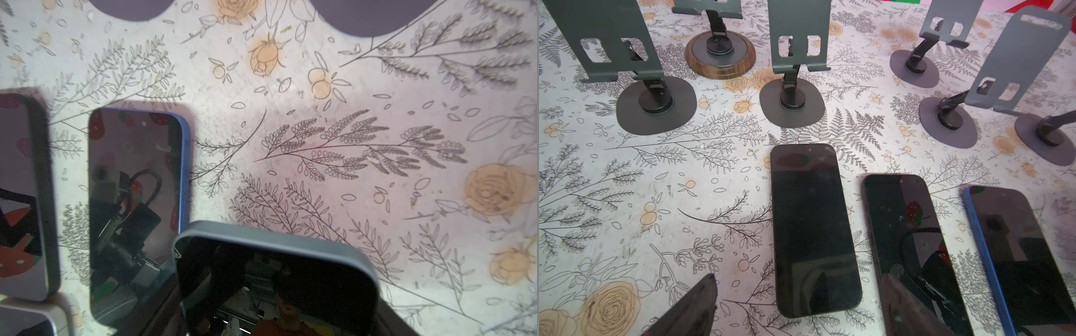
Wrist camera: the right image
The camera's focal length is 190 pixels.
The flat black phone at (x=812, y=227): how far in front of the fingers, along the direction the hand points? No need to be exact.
3 in
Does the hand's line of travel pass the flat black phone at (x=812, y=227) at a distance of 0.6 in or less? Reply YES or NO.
NO
